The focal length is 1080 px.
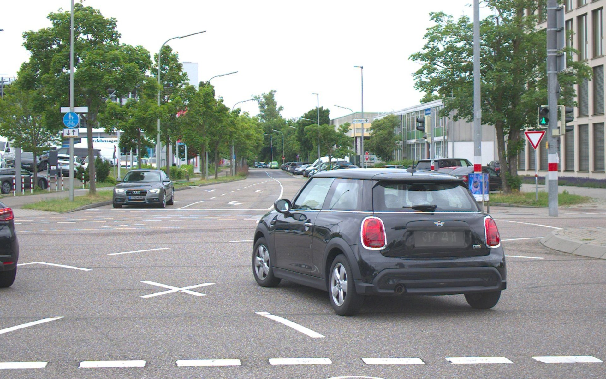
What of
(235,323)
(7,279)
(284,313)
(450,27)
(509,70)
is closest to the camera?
(235,323)

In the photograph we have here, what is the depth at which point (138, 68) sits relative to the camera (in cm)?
4239

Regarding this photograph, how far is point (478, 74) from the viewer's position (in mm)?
45994

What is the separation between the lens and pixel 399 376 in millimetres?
7813

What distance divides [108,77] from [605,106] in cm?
3686

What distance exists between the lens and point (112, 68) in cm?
4649

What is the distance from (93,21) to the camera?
43.4m

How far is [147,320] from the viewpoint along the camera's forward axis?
10.3 m

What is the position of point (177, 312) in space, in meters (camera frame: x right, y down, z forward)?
(-1.23, 1.25, 10.77)

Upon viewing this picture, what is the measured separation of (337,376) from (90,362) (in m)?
1.94

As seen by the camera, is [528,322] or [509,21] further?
[509,21]

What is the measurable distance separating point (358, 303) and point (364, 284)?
280 mm

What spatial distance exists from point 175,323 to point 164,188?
28660 millimetres

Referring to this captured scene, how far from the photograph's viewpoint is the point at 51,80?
143ft

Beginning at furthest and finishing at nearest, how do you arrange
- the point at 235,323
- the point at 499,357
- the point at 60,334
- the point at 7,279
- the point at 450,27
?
the point at 450,27, the point at 7,279, the point at 235,323, the point at 60,334, the point at 499,357

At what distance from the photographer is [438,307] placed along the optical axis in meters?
11.2

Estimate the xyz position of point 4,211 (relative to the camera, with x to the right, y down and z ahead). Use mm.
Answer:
(-3238, 280, 11829)

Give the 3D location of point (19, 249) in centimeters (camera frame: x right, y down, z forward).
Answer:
(-310, 70, 1193)

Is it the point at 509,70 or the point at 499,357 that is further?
the point at 509,70

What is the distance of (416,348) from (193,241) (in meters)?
10.7

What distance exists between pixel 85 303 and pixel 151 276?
8.39ft

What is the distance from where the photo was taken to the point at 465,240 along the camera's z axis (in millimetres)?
10136

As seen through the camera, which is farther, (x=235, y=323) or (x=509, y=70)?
(x=509, y=70)
